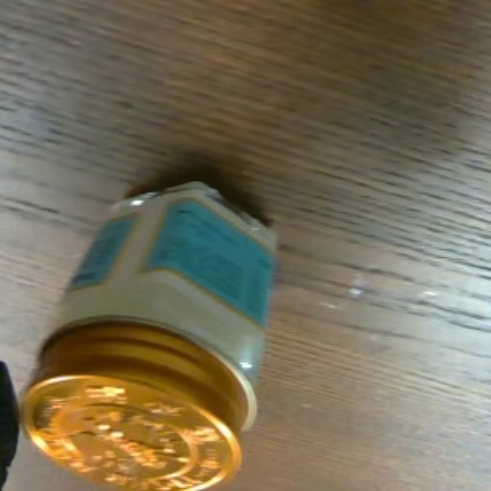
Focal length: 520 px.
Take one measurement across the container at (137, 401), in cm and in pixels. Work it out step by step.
Real size: about 3.7 cm
Edges: (64, 300), (256, 373)
Size in pixels = sqrt((256 - 64)^2 + (373 - 300)^2) = 205 px
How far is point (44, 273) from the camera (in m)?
0.143
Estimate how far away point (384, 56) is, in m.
0.098
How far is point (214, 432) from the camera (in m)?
0.085
